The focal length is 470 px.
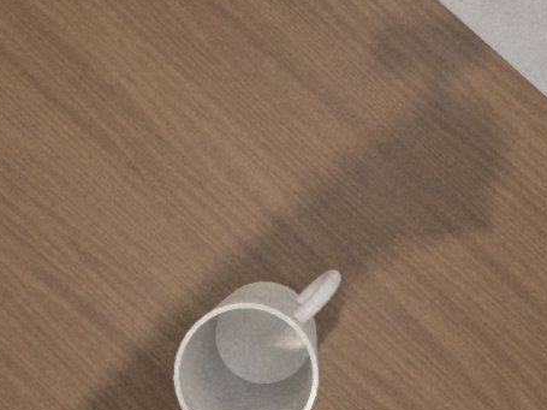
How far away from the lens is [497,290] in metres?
0.362

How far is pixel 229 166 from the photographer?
1.260ft

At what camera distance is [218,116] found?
38.7 cm

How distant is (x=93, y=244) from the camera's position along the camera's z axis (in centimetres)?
39.0

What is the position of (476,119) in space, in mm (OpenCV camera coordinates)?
(162, -68, 370)

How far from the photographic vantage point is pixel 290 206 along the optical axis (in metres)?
0.378

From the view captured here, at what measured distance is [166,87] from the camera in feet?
1.284

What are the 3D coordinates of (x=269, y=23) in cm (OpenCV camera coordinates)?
(-0.2, -14.6, 38.7)

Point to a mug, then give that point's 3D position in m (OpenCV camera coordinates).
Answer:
(253,363), at (-0.016, 0.126, 0.370)

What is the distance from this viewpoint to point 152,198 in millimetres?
388

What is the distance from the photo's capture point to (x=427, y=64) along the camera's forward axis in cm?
37.5
